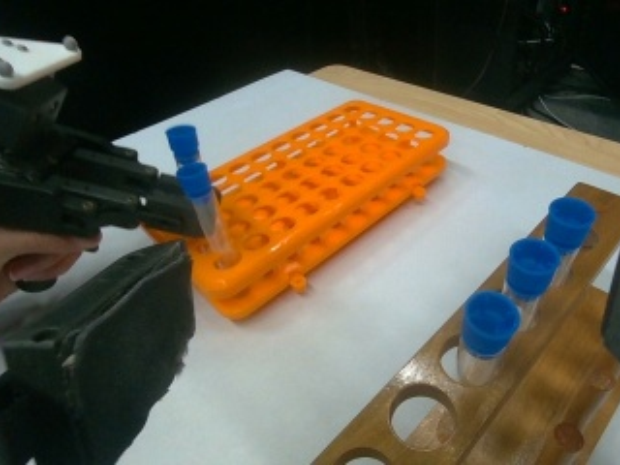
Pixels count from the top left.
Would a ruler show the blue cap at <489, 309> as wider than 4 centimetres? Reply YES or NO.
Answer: NO
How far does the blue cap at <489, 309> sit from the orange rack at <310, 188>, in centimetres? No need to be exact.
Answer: 22
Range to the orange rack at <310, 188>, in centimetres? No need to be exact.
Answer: 33
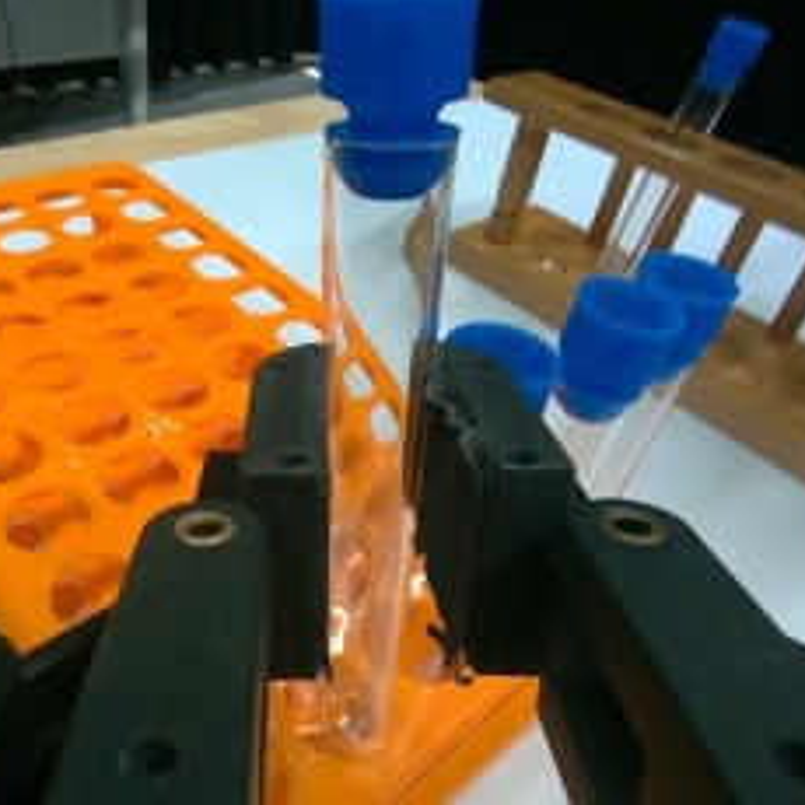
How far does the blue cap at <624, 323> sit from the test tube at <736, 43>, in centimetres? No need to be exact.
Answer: 20
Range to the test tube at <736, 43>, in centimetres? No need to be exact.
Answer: 25
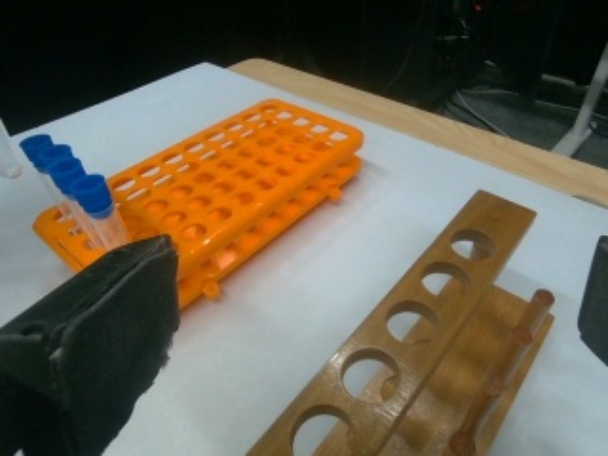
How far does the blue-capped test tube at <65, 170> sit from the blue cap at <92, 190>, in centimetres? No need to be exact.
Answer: 3
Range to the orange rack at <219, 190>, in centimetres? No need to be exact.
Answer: 32
